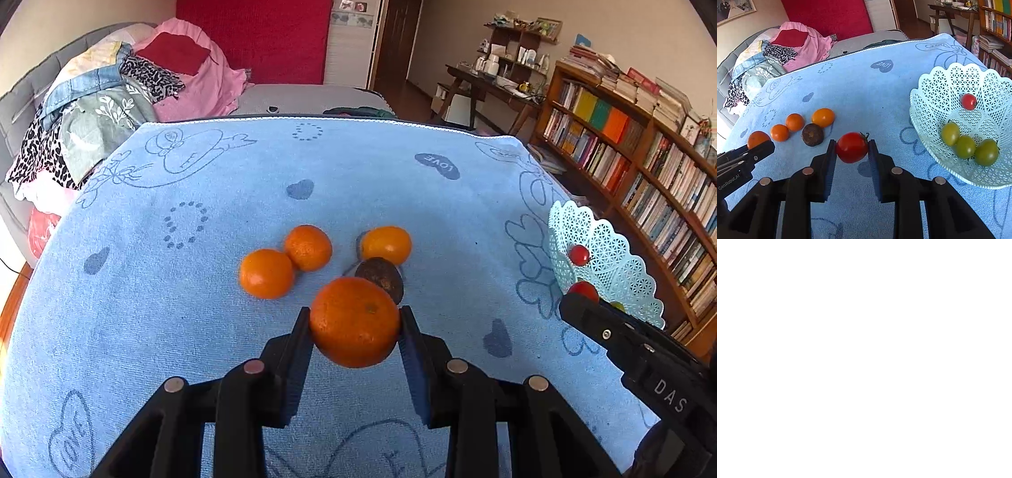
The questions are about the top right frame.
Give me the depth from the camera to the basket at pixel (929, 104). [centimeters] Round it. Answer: Close to 20 cm.
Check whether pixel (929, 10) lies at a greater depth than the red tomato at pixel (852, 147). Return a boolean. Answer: true
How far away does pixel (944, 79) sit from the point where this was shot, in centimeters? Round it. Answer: The camera is 21 cm from pixel (944, 79).
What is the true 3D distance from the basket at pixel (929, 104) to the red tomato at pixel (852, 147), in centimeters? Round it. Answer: It comes to 15 cm.
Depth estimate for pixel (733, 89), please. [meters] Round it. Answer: Estimated at 1.04 m.
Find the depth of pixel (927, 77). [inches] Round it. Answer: 8 in, roughly.
